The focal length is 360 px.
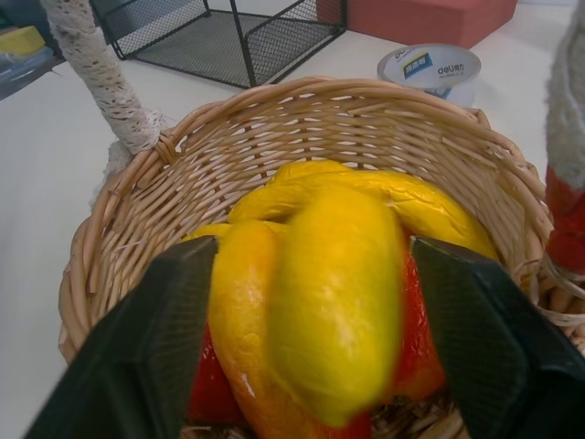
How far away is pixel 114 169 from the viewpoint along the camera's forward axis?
197 mm

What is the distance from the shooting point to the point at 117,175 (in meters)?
0.182

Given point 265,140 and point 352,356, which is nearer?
point 352,356

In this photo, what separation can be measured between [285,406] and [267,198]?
0.296ft

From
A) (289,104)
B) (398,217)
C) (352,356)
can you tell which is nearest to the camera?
(352,356)

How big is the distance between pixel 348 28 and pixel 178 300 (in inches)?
19.21

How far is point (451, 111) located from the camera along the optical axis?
17.2cm

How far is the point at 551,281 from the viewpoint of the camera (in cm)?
8.9

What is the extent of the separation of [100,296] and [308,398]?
10.3cm

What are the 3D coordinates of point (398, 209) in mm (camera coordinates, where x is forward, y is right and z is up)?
(149, 46, 4)

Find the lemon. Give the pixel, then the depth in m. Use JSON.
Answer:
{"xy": [320, 177], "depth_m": 0.163}

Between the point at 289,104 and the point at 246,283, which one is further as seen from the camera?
the point at 289,104

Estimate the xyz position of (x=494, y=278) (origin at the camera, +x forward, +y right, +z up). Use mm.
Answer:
(69, 40, -11)

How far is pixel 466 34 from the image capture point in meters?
0.390

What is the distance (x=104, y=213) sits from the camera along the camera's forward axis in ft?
0.557

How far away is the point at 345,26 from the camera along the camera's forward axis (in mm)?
465

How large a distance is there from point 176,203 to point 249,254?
98 mm

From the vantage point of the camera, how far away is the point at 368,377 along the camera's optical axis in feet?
0.299
